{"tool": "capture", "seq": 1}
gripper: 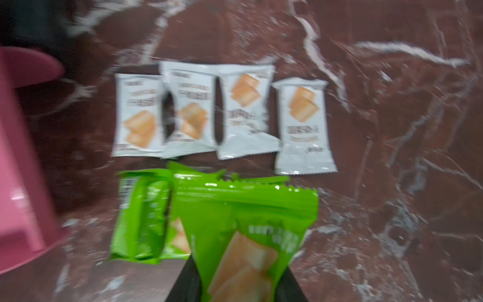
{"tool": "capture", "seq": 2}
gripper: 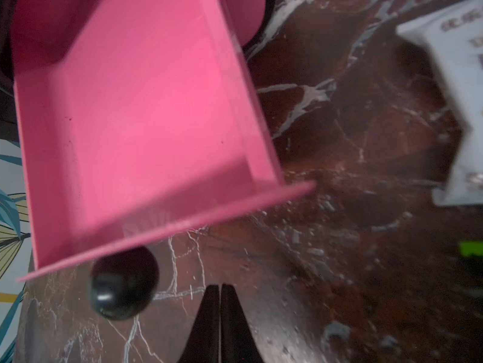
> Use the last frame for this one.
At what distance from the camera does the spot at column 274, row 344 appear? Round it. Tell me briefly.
The spot at column 274, row 344 sits about 12 cm away.
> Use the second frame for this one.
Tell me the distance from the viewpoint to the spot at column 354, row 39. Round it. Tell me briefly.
Around 12 cm.
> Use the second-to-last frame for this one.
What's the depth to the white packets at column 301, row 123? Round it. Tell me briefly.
Maybe 20 cm.
